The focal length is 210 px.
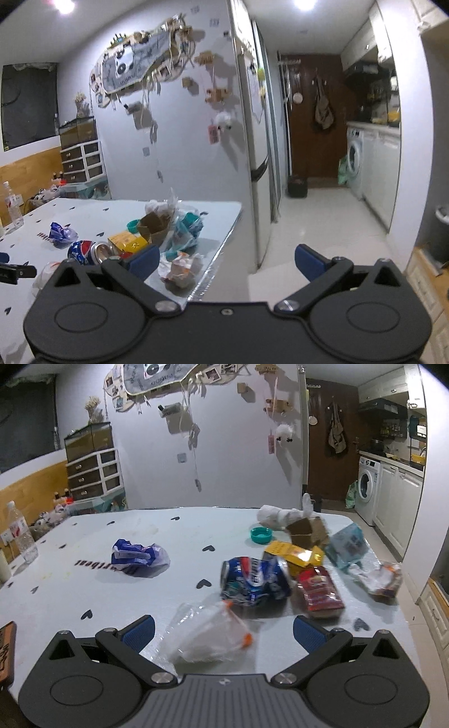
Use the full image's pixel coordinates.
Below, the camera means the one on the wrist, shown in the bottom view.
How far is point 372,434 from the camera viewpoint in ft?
6.769

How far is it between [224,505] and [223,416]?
0.535 metres

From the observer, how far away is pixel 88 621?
296 millimetres

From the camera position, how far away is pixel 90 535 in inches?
23.61

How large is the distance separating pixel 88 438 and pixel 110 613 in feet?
4.045

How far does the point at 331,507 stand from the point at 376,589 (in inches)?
116.27

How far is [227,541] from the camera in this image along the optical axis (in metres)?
0.472

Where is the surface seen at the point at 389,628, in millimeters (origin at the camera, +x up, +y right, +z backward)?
(-90, 246, -230)

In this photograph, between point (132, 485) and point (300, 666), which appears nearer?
point (300, 666)

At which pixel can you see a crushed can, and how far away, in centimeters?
(252, 581), 29.7 centimeters

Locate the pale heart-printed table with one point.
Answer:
(84, 576)

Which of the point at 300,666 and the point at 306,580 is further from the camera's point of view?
the point at 306,580

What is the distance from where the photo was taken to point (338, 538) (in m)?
0.376

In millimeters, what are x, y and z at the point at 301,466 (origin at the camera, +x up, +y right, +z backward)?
(545, 410, -964)

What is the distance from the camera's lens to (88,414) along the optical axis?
36.34 inches

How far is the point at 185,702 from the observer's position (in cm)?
4.9

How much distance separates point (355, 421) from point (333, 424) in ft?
1.292

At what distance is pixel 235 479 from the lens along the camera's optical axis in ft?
3.601

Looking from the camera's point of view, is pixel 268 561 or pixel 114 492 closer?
pixel 268 561
